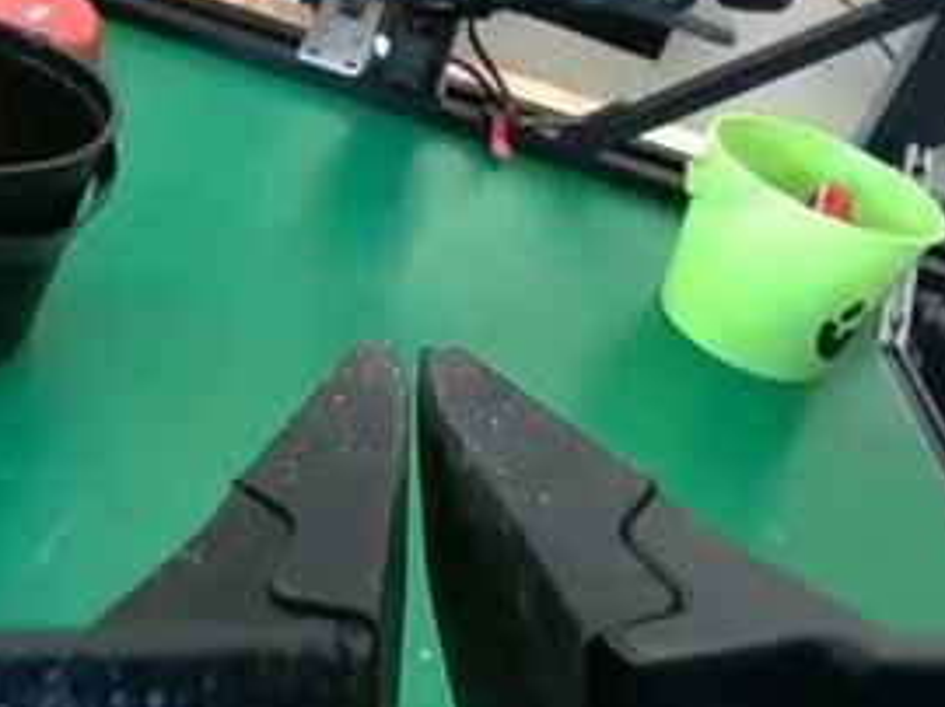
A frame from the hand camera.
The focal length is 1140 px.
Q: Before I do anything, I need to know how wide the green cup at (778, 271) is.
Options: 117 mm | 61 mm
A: 117 mm
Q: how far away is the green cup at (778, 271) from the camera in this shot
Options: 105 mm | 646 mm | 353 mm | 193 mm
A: 646 mm
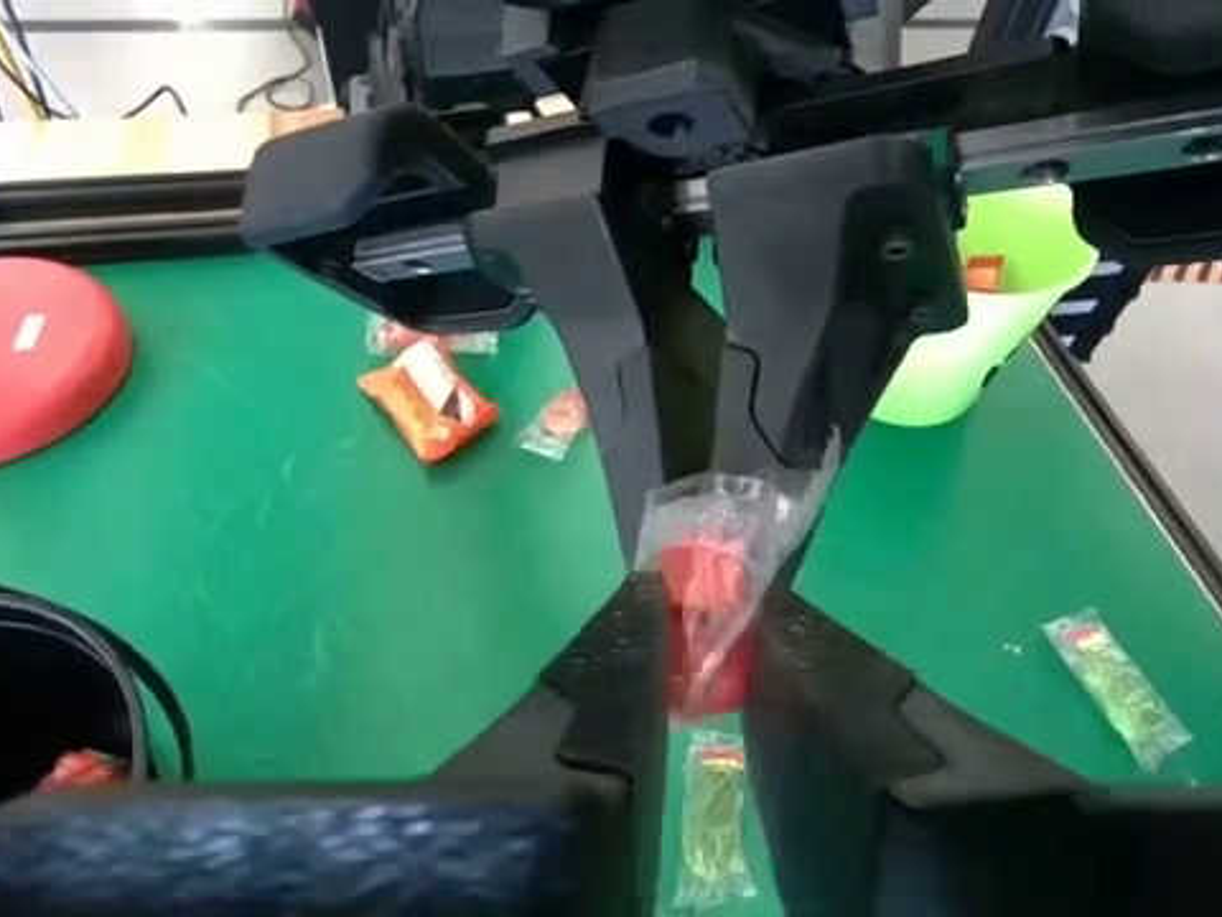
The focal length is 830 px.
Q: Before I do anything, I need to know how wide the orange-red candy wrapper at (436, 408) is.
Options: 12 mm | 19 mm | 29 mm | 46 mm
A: 46 mm
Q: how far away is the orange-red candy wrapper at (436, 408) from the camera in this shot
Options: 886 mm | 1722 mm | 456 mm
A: 456 mm
